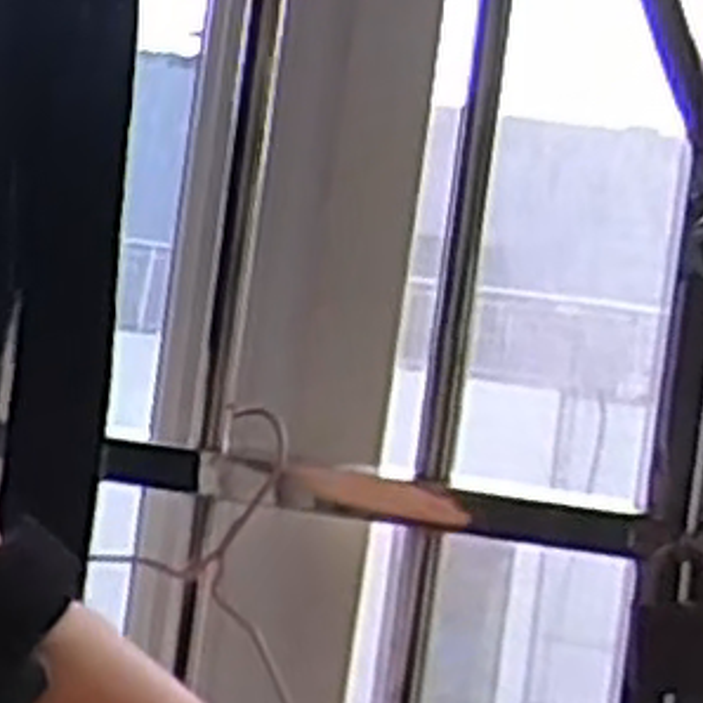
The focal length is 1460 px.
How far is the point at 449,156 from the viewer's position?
2.676ft

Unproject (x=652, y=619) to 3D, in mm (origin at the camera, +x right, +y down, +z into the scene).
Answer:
(154, 137, 767)

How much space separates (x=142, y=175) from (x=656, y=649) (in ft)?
1.45

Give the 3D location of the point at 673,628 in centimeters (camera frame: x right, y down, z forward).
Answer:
(16.5, 14.2, 76.9)

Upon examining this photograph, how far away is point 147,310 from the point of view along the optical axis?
37.45 inches

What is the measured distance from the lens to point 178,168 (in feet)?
3.11

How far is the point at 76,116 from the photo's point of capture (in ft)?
2.11

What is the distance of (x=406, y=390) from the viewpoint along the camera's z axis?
2.802 feet

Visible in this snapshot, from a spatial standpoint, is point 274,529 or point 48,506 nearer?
point 48,506

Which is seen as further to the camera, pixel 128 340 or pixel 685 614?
pixel 128 340

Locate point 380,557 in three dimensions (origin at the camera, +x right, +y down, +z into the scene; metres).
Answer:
(0.016, 0.117, 0.841)

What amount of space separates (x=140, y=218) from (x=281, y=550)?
243 millimetres

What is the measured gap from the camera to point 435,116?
33.13 inches

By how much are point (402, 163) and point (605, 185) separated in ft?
0.40

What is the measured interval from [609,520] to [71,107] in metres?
0.35

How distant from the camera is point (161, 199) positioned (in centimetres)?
95.3

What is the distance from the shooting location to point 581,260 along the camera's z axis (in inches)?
34.96

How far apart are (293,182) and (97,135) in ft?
0.74

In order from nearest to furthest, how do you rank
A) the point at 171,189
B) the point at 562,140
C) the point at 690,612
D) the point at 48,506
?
the point at 48,506 → the point at 690,612 → the point at 562,140 → the point at 171,189

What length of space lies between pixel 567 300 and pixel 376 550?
190mm

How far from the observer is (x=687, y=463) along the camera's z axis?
2.571 feet

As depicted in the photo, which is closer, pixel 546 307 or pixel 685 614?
pixel 685 614

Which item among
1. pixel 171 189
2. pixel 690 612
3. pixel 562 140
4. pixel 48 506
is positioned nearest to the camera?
pixel 48 506
